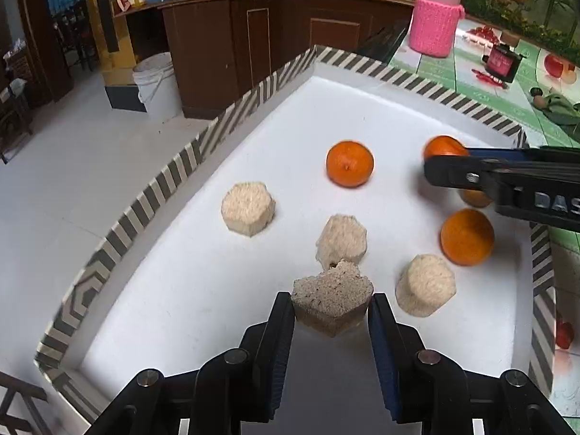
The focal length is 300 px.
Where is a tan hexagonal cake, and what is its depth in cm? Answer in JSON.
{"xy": [332, 301], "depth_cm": 11.6}
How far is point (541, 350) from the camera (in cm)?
11.8
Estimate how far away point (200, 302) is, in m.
0.138
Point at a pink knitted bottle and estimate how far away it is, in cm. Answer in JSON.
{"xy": [436, 14], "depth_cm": 35.1}
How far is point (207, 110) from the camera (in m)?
1.466
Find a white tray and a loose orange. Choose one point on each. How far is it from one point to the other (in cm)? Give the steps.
White tray: at (180, 283), depth ≈ 14.1 cm
Loose orange: at (350, 162), depth ≈ 18.0 cm
Difference in the image plane ≈ 11.6 cm
Depth difference = 18.0 - 14.1 = 3.9 cm
Straight-line distance = sqrt(difference in the image plane^2 + depth difference^2) = sqrt(11.6^2 + 3.9^2) = 12.2 cm
